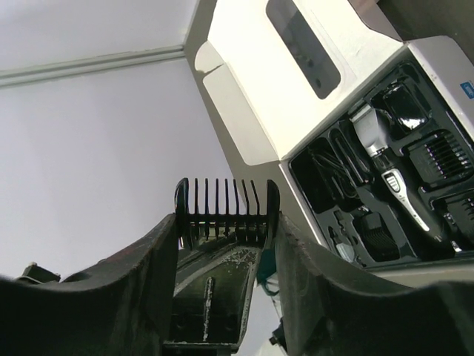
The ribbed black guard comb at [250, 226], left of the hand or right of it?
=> right
